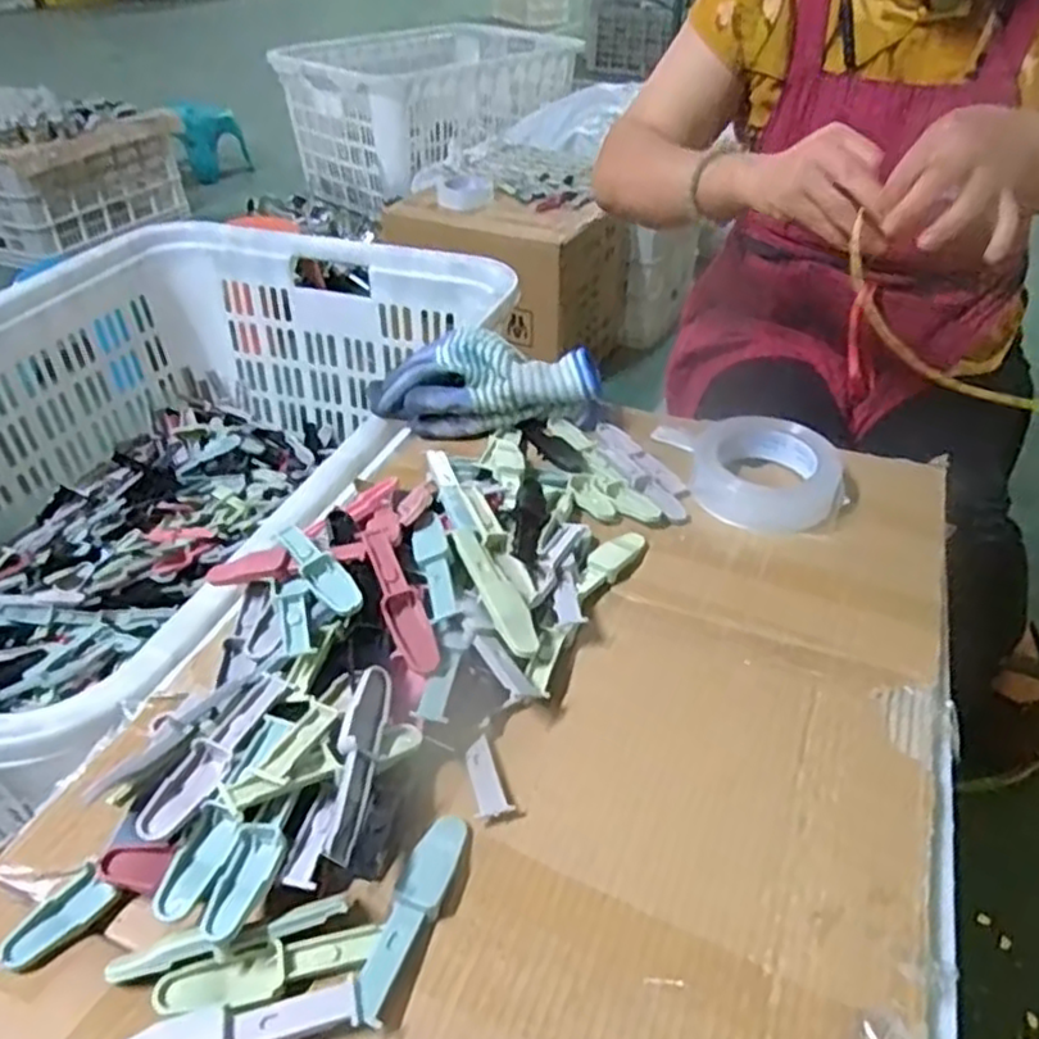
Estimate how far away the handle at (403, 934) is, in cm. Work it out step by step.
Opposite edges: (454, 816), (363, 1024)
True span ≈ 10.5 cm
Apparent span = √((454 - 363)² + (1024 - 816)²) = 227 px
Focal length ≈ 830 px
Depth = focal length × true span / apparent span = 830 × 10.5 / 227 = 38.4 cm
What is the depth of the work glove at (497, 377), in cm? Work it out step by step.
Opposite edges: (369, 388), (601, 388)
True span ≈ 20.1 cm
Apparent span = 601 - 369 = 232 px
Depth = focal length × true span / apparent span = 830 × 20.1 / 232 = 71.9 cm
